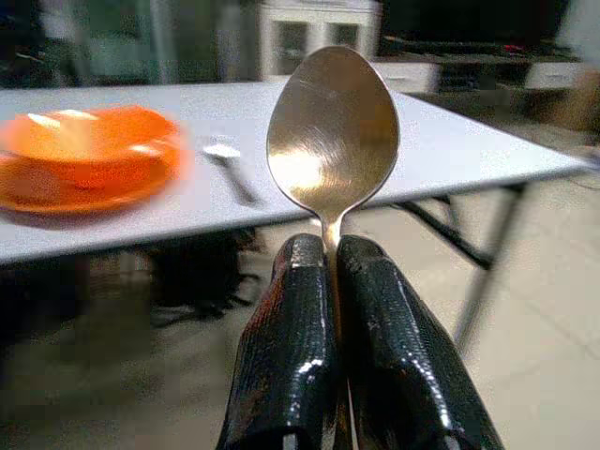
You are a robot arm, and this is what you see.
What's the distance from my viewpoint to the metal spoon at pixel column 333, row 131, in cm? Round it. Spell it out.
twelve centimetres
Need depth of point column 356, row 105 from the camera. [cm] Round it. Spell it out.
twelve centimetres
For this image, is the camera closer to point column 90, row 133 or not, when compared with point column 156, row 225?
no
What's the camera depth reading for point column 521, row 198, in cm? Round it. Spell it out.
fifty-eight centimetres
Quick one: point column 367, row 187 or point column 364, row 278, which is farther out from the camera?
point column 367, row 187
what is distance between point column 367, row 187 and the metal spoon at pixel column 333, row 131
[cm] Round it. Spell it out.
two centimetres
Could you check if point column 241, row 195 is closer to the camera than 80 centimetres?
yes
